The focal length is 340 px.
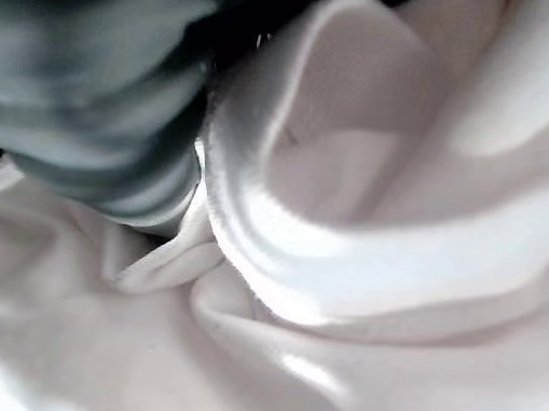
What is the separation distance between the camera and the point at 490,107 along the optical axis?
0.072 metres

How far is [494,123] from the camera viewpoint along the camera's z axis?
0.237 feet

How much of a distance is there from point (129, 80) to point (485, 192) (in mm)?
71

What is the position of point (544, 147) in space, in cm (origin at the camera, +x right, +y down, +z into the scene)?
(5.3, -1.1, 7.3)

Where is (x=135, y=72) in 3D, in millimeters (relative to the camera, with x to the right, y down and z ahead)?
(-25, -24, 63)

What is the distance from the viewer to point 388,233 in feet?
0.224

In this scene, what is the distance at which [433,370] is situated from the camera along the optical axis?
0.238 ft

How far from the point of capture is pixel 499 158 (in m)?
0.073

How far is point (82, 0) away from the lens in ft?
0.165

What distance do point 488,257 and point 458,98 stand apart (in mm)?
33

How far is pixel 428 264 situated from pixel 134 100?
6.7cm

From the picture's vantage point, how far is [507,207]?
0.069 metres

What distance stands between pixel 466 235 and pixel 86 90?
0.076m

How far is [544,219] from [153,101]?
8.0 centimetres

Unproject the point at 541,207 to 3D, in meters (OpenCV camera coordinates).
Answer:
(0.051, 0.001, 0.070)

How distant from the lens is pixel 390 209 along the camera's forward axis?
0.070 m

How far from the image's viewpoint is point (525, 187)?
70mm

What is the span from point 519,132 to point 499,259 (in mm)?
26
